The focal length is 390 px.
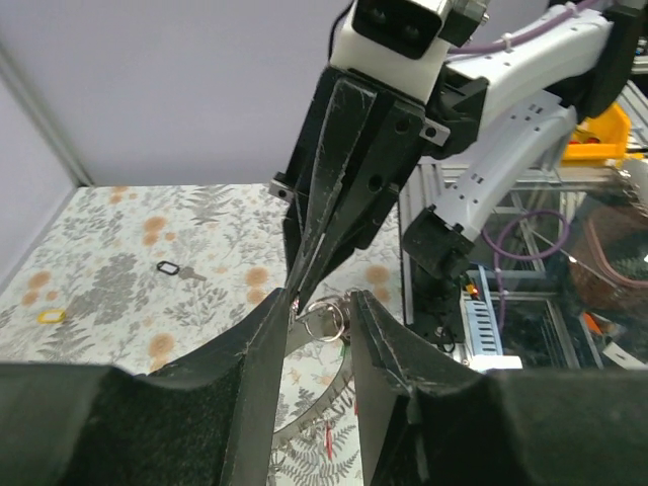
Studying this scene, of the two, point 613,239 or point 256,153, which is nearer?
point 613,239

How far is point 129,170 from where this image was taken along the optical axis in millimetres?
904

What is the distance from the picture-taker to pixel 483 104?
1.119 ft

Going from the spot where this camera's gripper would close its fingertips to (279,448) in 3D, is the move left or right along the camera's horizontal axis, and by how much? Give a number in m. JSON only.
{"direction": "left", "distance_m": 0.054}

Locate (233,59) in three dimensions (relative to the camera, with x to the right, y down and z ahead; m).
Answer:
(-0.167, -0.339, 0.702)

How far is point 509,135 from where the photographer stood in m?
0.482

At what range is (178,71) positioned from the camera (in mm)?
723

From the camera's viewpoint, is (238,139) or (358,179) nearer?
(358,179)

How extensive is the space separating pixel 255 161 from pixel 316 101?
0.669 m

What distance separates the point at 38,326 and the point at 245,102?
533 millimetres

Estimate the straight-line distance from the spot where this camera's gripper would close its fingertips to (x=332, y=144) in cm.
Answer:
9.5

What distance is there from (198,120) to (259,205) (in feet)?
0.699

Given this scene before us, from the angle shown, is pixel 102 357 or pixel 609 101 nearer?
pixel 609 101

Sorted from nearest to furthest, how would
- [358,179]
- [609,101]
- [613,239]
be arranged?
[358,179] < [609,101] < [613,239]

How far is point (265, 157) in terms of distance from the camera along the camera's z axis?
85.4 cm

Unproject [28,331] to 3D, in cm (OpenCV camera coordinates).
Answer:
(-48.7, 13.6, 63.6)

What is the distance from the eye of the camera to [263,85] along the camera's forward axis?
28.94 inches

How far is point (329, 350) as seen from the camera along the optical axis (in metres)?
0.571

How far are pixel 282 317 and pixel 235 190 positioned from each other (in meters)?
0.732

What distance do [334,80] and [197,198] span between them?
0.672 metres

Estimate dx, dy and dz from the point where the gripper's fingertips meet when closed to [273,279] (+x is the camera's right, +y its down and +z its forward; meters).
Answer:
(-0.085, 0.035, 0.516)

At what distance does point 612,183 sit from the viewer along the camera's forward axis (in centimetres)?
75.2

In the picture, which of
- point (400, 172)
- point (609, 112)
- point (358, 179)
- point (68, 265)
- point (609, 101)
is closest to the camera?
point (358, 179)

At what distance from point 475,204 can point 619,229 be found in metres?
0.375

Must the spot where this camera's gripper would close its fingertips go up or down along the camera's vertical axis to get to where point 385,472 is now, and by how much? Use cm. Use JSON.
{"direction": "down", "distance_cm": 2.5}

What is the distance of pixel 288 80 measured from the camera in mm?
724

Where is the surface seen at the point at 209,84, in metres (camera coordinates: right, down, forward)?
(-0.222, -0.309, 0.740)
